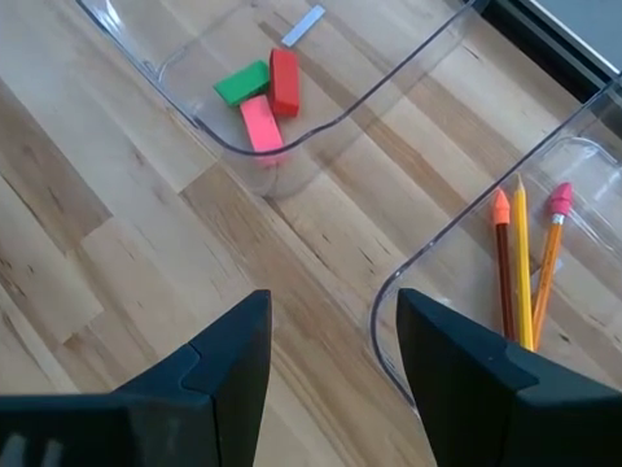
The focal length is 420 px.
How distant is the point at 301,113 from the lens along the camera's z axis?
1.067 ft

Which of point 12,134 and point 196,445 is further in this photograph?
point 12,134

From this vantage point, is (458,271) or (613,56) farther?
(613,56)

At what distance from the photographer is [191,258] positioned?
0.296m

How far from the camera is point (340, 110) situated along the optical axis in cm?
32.7

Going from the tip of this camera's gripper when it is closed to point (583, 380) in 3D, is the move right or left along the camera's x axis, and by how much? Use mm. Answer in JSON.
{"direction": "right", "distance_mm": 34}

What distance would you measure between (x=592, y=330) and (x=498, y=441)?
0.287 meters

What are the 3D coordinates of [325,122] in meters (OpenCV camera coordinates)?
(0.011, -0.085, 0.324)

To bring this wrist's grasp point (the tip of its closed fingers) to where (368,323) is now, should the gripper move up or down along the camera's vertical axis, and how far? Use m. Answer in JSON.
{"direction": "down", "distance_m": 0.043}

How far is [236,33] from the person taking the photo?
340 millimetres

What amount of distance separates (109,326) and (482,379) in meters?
0.275

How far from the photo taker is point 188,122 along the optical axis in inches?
12.61

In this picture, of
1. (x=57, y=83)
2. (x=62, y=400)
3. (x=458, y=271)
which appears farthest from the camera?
(x=57, y=83)

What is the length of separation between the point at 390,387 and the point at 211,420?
24.8 cm

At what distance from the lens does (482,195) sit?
1.033ft

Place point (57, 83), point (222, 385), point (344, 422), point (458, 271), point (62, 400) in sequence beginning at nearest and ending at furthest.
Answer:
point (62, 400) < point (222, 385) < point (344, 422) < point (458, 271) < point (57, 83)

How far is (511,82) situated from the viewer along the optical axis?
1.105ft

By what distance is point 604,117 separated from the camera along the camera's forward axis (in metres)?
0.330

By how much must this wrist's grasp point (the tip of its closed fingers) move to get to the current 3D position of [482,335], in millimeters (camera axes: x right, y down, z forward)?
(25, 0, -30)

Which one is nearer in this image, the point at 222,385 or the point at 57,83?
the point at 222,385

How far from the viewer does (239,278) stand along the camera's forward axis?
294 mm

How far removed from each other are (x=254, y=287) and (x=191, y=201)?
7.9cm

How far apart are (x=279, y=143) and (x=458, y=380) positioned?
0.258 m

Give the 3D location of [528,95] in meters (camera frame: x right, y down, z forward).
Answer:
(0.171, -0.109, 0.335)

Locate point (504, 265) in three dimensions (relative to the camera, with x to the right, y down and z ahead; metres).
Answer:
(0.133, 0.022, 0.293)

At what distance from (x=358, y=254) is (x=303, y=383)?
9.5 cm

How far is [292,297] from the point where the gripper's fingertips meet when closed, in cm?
18.6
